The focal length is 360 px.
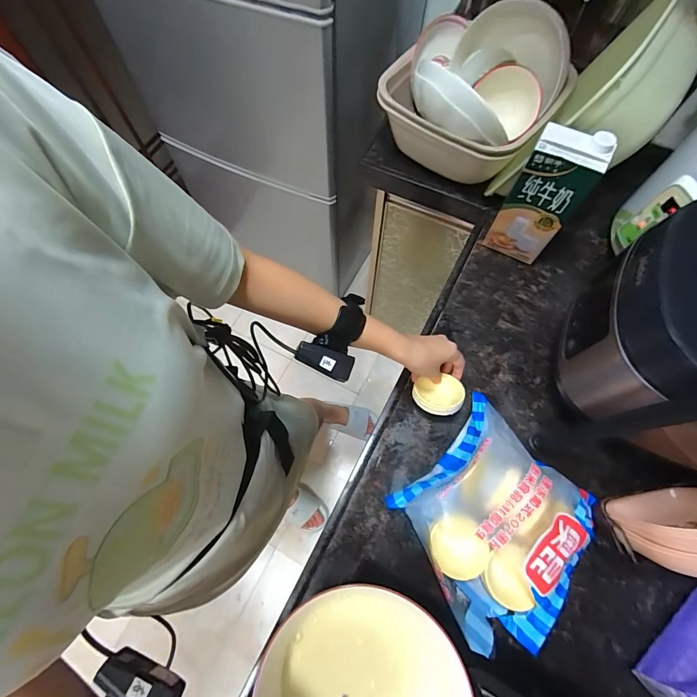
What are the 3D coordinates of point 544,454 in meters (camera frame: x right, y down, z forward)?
(0.275, 0.151, 0.515)

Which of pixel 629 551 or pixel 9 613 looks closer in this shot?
pixel 9 613

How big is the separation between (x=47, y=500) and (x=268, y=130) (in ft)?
2.807

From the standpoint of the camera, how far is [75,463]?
170 mm

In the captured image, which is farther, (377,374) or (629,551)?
(377,374)

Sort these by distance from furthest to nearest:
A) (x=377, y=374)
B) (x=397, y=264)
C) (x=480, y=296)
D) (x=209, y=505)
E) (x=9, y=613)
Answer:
(x=377, y=374) → (x=397, y=264) → (x=480, y=296) → (x=209, y=505) → (x=9, y=613)

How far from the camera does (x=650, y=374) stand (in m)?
0.376

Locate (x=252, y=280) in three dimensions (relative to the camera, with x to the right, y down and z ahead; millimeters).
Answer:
(-99, -69, 362)

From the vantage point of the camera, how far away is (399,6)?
37.17 inches

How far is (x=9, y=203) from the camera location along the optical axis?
0.148m

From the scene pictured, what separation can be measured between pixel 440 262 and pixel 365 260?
0.560 metres

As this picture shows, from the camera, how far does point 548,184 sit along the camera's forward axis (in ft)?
1.634

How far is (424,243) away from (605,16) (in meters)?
0.469

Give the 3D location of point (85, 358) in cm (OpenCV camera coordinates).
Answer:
(-12.9, 0.5, 17.0)

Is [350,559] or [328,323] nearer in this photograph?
[328,323]

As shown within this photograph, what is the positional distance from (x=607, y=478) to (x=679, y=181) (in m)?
0.405

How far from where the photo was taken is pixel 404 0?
0.918 metres

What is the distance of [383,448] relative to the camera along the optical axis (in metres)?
0.517

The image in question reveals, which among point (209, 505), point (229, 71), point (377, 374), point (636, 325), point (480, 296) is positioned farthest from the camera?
point (377, 374)

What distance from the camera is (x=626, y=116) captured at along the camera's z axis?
18.27 inches

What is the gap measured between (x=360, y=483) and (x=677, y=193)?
0.577 metres

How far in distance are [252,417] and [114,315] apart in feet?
0.814

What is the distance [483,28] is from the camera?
2.010ft
